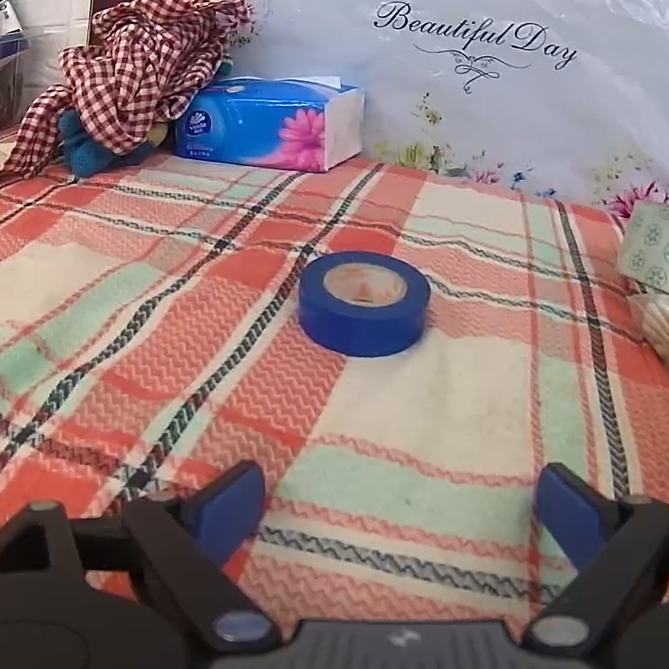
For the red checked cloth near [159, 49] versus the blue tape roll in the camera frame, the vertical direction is up.
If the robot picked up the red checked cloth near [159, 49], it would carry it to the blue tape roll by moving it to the right in the frame.
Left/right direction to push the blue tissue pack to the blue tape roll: right.
